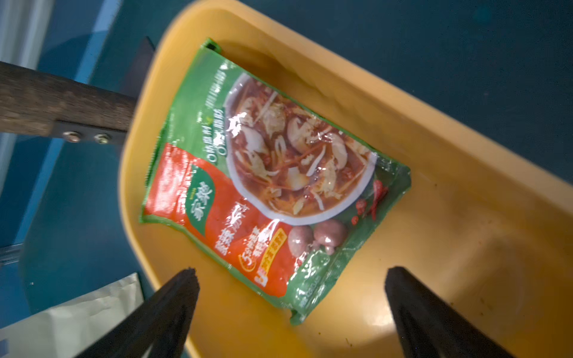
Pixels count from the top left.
The depth of the spot at pixel <86, 207> is 34.1 centimeters.
From the lens, the spot at pixel <417, 260> is about 12.0 centimeters away.
The spot at pixel <270, 157> appears at a camera distance of 12.4 centimeters.
The spot at pixel <86, 207> and the spot at pixel <116, 263> sit about 12.6 centimeters from each other.
